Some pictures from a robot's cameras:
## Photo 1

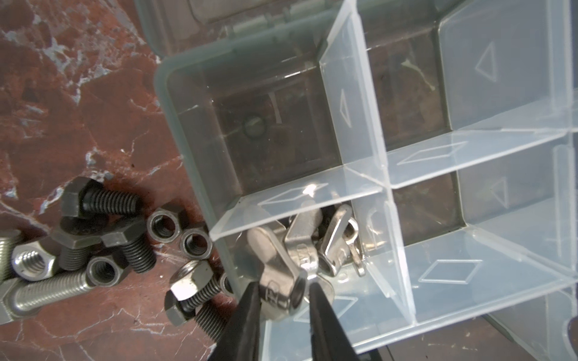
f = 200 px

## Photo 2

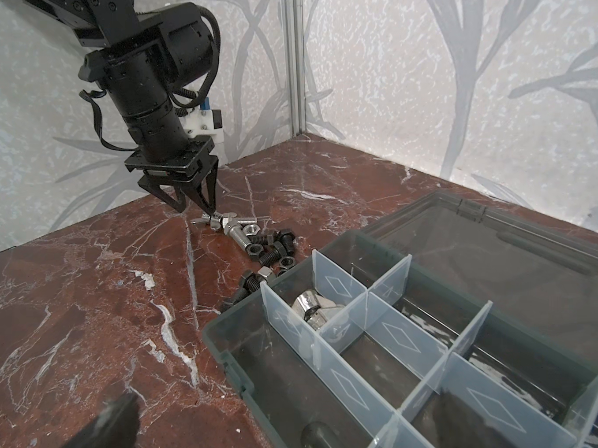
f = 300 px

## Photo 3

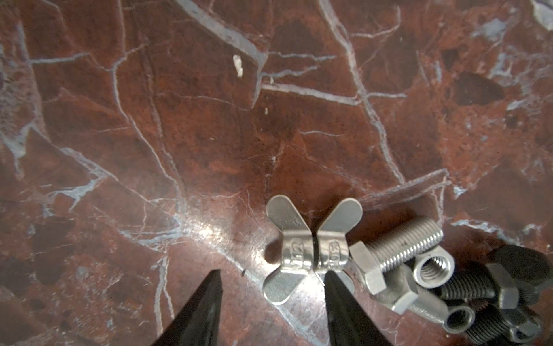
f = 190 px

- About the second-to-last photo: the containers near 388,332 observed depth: 10.3 inches
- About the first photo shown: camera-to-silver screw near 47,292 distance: 5.0 inches
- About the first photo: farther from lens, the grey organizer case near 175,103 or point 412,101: point 412,101
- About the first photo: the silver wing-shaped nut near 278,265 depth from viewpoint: 4.0 inches
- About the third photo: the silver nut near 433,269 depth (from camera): 4.5 inches
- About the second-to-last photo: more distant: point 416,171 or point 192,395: point 416,171
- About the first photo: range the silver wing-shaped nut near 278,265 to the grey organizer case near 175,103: 3.3 inches
